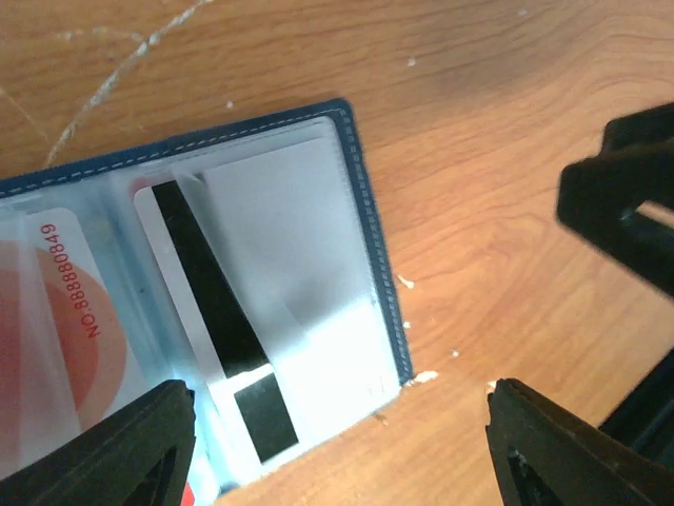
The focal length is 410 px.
The camera is separated from the surface at (x=278, y=58) by 12.0 centimeters.
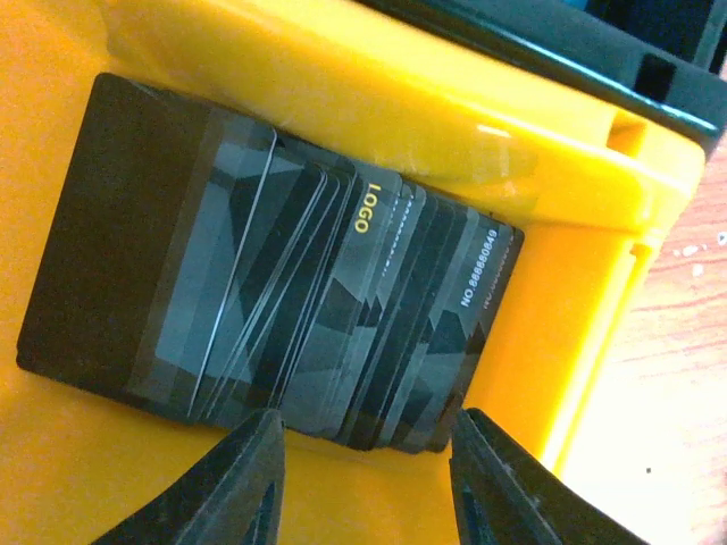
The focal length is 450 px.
The camera is separated from the surface at (x=451, y=99) by 8.1 centimeters.
